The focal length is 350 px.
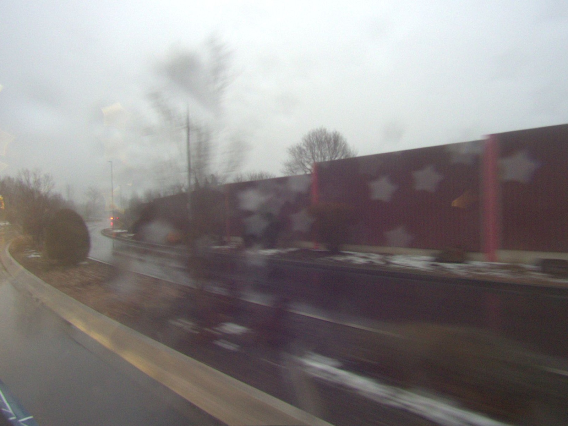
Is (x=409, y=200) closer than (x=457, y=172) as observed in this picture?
No

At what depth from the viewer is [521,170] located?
9.05 metres

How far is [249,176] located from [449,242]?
7595 millimetres

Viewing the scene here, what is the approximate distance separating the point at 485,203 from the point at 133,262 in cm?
2561

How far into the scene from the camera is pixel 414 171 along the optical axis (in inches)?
430

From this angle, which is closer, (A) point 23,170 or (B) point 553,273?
(B) point 553,273

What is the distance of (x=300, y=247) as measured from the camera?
14.1 metres

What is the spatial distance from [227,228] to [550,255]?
8393mm

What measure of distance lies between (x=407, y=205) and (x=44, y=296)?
15.9 metres

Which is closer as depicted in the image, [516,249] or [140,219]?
[516,249]

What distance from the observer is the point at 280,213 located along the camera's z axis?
15.0 m

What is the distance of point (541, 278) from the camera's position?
715 cm

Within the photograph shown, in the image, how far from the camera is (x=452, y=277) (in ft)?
26.2

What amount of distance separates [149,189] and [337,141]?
163 feet

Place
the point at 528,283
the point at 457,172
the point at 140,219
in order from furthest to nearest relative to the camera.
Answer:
the point at 140,219 → the point at 457,172 → the point at 528,283

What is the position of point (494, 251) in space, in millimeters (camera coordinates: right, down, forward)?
(5605, 984, 9540)

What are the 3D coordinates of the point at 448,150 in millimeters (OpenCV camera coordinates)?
(4711, -1727, 10204)

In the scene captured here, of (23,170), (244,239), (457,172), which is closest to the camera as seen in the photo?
(244,239)

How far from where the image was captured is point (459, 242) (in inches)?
394

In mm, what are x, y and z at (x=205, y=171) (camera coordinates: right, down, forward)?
(-1018, -519, 4571)

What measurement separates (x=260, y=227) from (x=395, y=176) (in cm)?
525

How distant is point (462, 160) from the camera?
9939 millimetres

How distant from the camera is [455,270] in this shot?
27.9 feet
